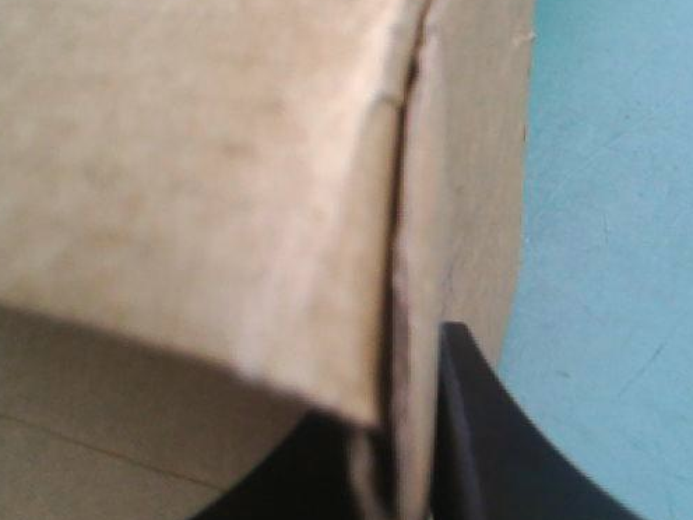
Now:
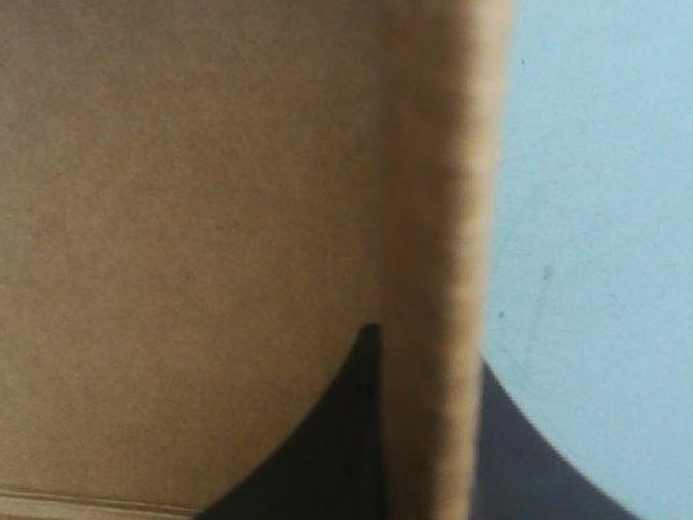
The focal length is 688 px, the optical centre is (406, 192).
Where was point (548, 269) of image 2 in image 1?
out of view
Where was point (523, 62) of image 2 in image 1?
out of view
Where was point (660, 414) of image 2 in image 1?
out of view
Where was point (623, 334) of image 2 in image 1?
out of view
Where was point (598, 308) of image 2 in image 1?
out of view
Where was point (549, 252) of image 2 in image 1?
out of view
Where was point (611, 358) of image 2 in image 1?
out of view
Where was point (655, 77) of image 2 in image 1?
out of view
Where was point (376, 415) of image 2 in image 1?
on the gripper
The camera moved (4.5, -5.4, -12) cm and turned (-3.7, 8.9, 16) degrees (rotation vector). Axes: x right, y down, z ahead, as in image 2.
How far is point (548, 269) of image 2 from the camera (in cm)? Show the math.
Match in image 1: out of view, so can't triangulate
Depth: about 41.5 cm
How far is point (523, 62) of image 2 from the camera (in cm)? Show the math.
Match in image 1: out of view, so can't triangulate
Depth: about 46.1 cm
